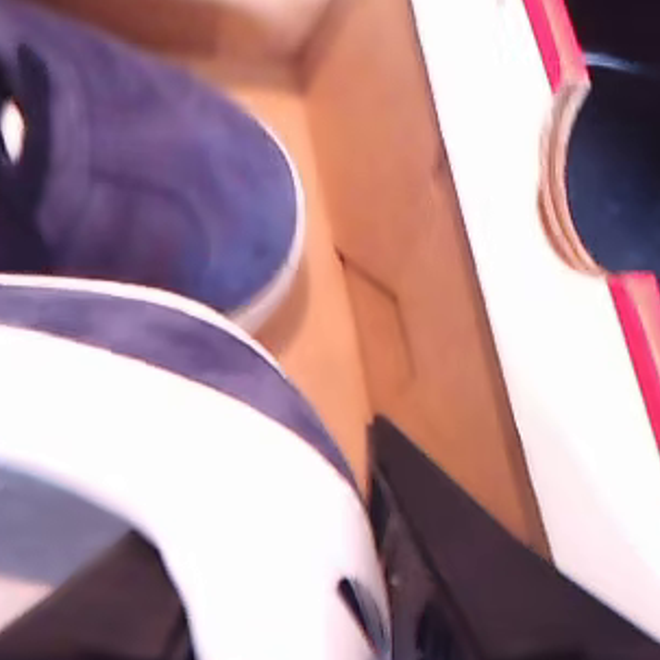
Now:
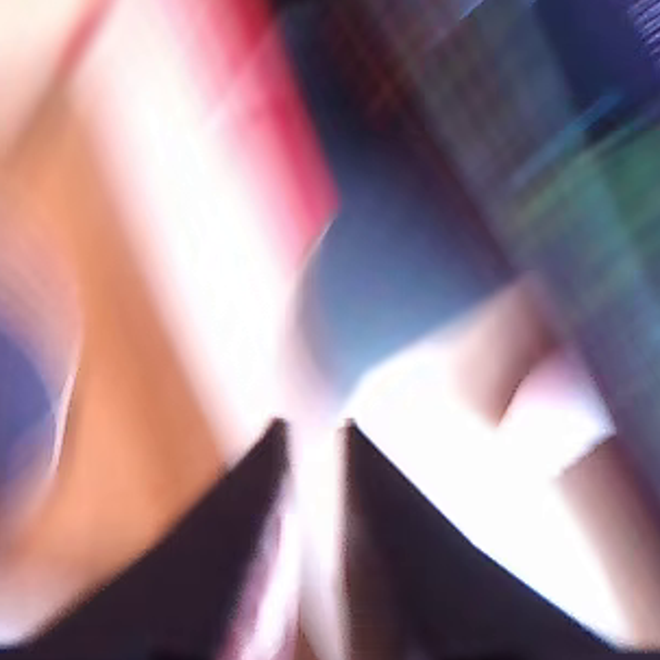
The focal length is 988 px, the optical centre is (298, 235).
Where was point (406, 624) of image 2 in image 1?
on the gripper
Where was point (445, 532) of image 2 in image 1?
on the gripper
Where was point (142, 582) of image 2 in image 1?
on the gripper
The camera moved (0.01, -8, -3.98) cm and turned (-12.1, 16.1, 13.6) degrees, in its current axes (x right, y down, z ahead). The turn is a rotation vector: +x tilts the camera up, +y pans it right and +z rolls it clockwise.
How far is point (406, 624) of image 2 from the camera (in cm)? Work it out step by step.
In image 1: it moves with the camera, so can't triangulate
Depth ≈ 8.2 cm
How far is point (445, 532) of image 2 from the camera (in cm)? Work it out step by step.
In image 1: it moves with the camera, so can't triangulate
Depth ≈ 9.8 cm
